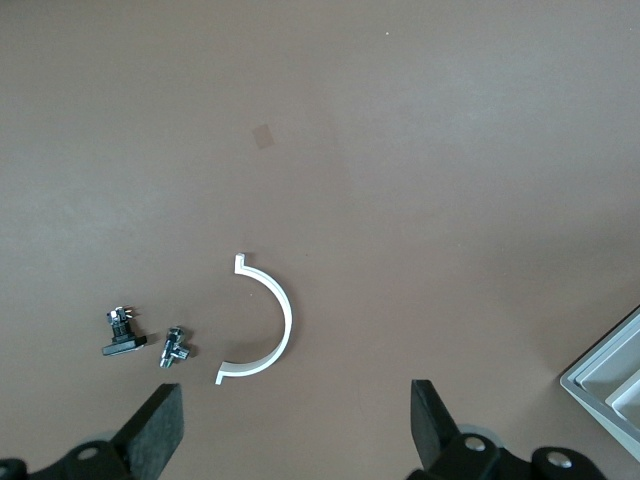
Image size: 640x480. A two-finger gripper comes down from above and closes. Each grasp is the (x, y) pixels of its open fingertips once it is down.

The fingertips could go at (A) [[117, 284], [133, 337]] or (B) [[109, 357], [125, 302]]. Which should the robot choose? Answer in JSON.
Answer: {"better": "B", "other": "finger_hits_object"}

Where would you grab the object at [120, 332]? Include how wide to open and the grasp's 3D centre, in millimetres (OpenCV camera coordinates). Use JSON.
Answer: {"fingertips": [[105, 310], [146, 349]], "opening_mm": 82, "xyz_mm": [-288, 126, 565]}

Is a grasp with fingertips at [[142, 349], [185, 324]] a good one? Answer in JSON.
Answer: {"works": false, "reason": "blocked"}

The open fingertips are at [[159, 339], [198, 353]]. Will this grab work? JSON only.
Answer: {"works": true}

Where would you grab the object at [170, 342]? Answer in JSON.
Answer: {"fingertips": [[159, 343], [197, 352]]}

